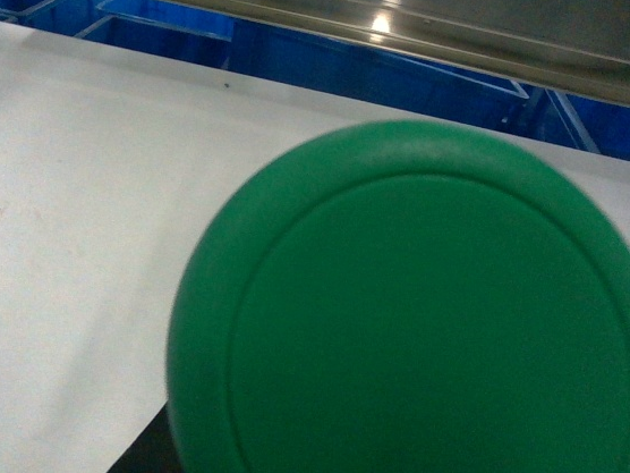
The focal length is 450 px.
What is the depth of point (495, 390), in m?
0.063
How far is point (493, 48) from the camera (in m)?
0.368
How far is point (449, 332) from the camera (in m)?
0.064
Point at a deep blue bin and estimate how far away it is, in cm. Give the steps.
Location: (337, 67)
Opposite edges: (233, 44), (521, 108)
Apparent size = sqrt((521 - 233)^2 + (108 - 44)^2) = 295 px
Actual size ≈ 48.3 cm
Depth = focal length * actual size / apparent size = 450 * 48.3 / 295 = 73.7 cm
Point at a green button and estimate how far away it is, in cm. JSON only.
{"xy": [401, 302], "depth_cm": 6.4}
